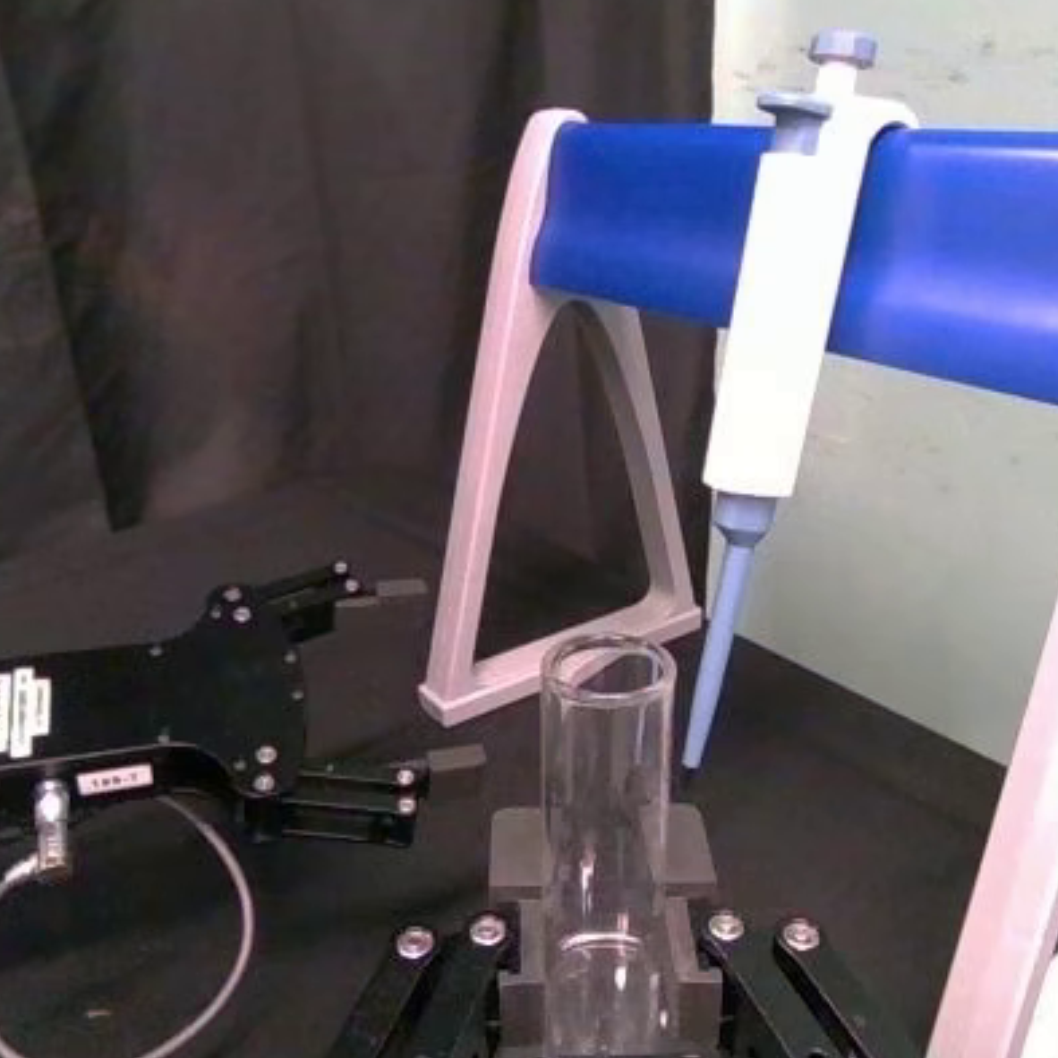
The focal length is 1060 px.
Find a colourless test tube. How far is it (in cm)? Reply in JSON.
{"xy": [610, 989], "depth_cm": 13.9}
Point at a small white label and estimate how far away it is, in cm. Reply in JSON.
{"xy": [116, 780], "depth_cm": 31.6}
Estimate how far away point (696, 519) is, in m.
0.92
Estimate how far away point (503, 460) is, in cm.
48.7
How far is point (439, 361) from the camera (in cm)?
85.1
